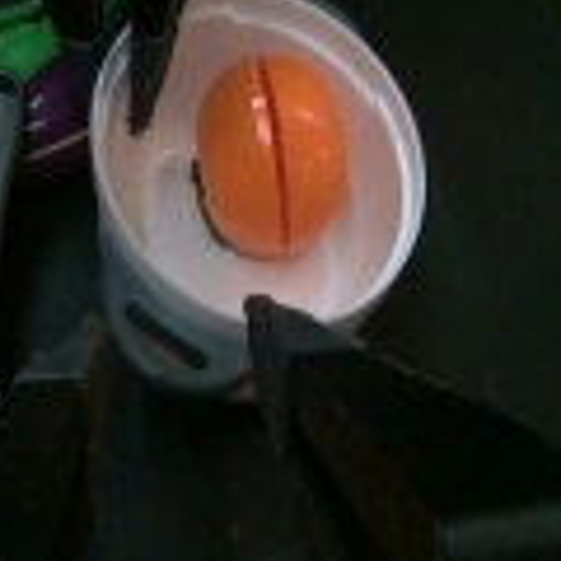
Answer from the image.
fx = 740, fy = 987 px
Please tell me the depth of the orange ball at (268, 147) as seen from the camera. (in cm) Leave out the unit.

27.6

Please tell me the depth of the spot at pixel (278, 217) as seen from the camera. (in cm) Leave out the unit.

27.9

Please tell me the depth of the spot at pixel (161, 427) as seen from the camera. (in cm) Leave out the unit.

28.0

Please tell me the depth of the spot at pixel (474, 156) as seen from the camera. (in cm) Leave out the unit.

37.6

